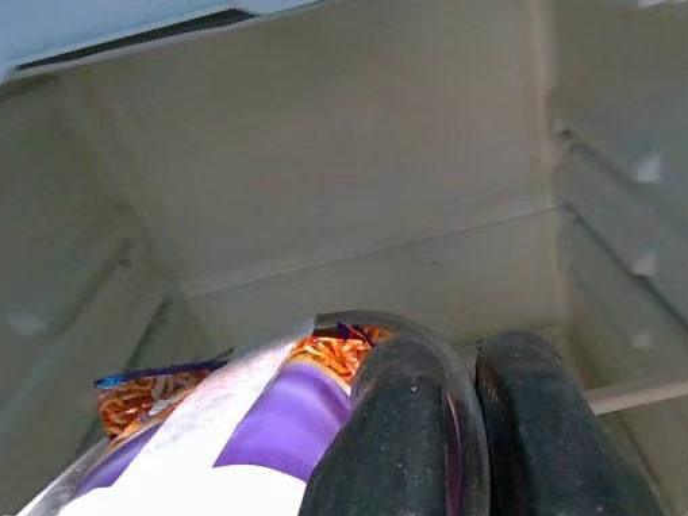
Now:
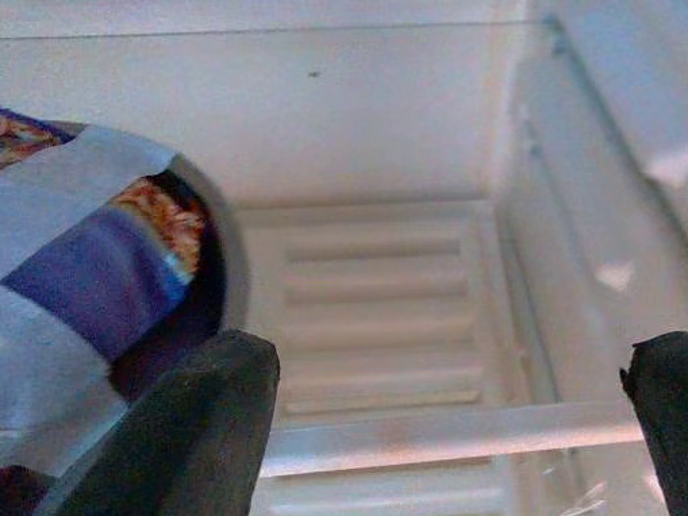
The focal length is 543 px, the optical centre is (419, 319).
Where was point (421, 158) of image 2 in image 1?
[504, 300]
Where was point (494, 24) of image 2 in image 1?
[533, 216]
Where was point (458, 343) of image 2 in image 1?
hidden
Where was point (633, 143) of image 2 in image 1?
[619, 260]
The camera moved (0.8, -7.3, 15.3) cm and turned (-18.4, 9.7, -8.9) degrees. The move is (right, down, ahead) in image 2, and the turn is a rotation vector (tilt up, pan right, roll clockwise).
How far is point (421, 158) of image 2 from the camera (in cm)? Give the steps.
Match in image 1: (504, 300)
Lens distortion: small
With the camera's turn undone = (504, 300) rotated by (18.4, -9.7, 8.9) degrees = (429, 126)
Disparity in y = 126 - 158 = -32 px
Pixels from centre = 126 - 319 = -193 px
Depth = (focal length * move down - pixels from centre * move ahead) / disparity = (543 * (-7.3) - (-193) * 15.3) / (-32) = (-3963.9 - (-2952.9)) / (-32) = -1011 / (-32) = 31.6 cm
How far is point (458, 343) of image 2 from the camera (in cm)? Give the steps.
Match in image 1: hidden, so can't triangulate
Estimated depth ≈ 31.8 cm
